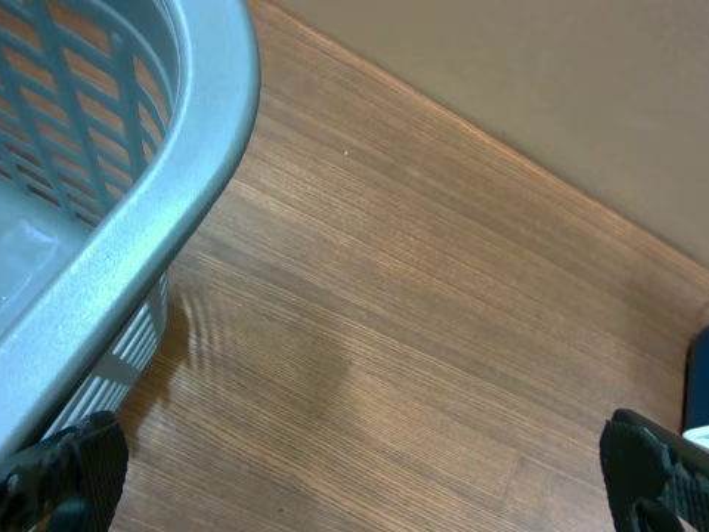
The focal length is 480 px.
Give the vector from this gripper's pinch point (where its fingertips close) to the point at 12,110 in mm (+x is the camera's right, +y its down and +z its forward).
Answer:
(-176, -114, 152)

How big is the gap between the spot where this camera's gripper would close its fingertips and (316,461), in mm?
288

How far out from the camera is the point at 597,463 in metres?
0.408

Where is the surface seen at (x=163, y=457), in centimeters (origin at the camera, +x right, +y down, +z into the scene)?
(-13.4, 13.4, 33.7)

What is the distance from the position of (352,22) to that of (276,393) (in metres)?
0.348

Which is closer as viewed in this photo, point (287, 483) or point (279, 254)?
point (287, 483)

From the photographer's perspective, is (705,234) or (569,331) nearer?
(569,331)

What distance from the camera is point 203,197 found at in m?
0.111

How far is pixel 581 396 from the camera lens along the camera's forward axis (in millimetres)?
425

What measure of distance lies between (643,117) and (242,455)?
16.66 inches

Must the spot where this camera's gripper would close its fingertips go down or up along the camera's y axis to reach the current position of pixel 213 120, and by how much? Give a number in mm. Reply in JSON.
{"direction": "up", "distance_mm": 69}

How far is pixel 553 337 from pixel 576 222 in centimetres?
12.9

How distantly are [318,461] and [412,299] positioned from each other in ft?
0.502

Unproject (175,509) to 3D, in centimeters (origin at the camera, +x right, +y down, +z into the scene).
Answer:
(-12.3, 16.6, 32.8)

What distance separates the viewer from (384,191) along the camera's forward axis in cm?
44.7

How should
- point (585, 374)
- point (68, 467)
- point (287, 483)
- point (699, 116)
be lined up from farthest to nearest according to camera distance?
point (585, 374), point (699, 116), point (287, 483), point (68, 467)

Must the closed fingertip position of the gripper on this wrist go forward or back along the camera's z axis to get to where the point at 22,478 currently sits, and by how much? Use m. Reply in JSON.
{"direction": "back", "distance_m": 0.025}

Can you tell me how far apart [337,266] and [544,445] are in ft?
0.766

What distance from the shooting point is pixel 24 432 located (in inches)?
3.54

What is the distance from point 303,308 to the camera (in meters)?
0.394

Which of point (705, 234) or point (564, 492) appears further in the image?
point (705, 234)

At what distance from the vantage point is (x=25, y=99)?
0.233 m

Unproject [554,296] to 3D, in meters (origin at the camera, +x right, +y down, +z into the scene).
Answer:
(0.191, 0.029, 0.452)

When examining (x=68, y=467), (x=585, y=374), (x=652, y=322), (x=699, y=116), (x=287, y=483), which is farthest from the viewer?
(x=652, y=322)

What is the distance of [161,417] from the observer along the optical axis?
1.131 feet

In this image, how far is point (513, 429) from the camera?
40.1cm

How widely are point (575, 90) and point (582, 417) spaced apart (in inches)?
11.30
